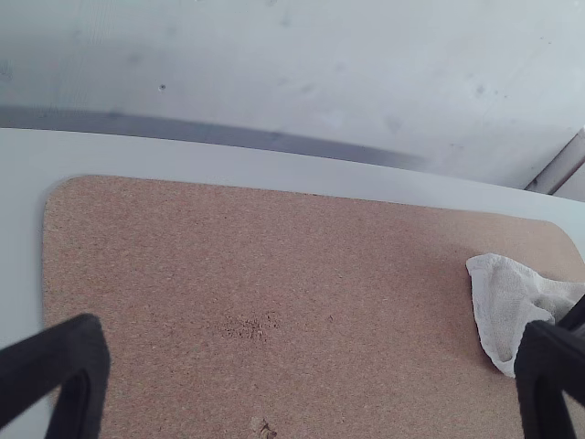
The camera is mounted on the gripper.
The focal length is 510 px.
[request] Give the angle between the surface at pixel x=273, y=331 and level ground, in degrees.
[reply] 0
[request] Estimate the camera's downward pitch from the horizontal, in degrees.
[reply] 41
